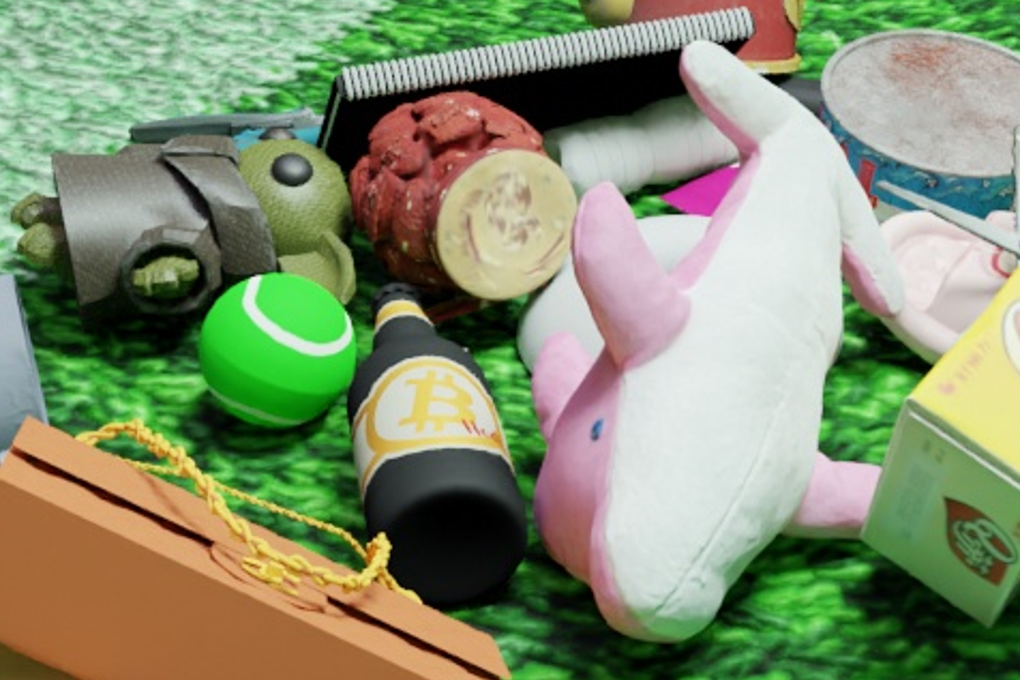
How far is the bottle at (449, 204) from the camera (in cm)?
90.9
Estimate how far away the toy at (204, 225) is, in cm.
92.1
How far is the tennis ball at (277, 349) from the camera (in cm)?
83.5
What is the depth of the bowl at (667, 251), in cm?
89.2
